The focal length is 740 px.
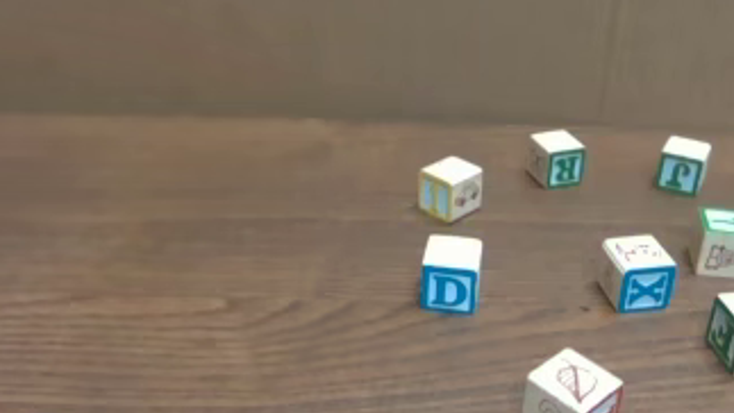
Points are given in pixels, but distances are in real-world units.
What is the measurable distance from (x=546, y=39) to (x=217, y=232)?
1.013 ft

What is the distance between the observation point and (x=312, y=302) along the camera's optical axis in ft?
1.350

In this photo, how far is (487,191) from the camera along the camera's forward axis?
518 millimetres

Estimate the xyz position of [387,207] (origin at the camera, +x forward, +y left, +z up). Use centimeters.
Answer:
(50.1, -1.5, -0.1)

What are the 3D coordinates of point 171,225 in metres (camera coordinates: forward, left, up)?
(0.486, 0.124, -0.012)

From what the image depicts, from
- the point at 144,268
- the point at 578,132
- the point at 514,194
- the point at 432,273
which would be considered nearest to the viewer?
the point at 432,273

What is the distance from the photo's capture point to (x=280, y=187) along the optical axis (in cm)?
53.1

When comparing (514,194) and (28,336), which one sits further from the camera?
(514,194)

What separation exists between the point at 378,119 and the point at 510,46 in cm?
13.0

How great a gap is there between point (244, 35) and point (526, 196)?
0.281 metres

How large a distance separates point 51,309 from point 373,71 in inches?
12.88

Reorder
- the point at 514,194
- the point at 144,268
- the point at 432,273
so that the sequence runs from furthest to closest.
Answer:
1. the point at 514,194
2. the point at 144,268
3. the point at 432,273

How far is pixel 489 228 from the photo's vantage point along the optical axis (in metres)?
0.478

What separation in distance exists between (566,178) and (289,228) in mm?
199

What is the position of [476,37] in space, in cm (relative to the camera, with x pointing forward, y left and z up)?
(60.2, -9.1, 14.0)

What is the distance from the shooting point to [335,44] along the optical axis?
2.047 feet

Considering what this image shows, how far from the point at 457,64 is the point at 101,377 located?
1.250ft

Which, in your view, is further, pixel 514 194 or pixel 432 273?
pixel 514 194

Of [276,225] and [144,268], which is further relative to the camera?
[276,225]

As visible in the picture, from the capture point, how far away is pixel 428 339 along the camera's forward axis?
0.381 meters

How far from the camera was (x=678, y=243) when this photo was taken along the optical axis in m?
0.453

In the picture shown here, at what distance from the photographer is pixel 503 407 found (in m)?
0.337

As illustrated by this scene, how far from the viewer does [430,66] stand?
0.620 metres
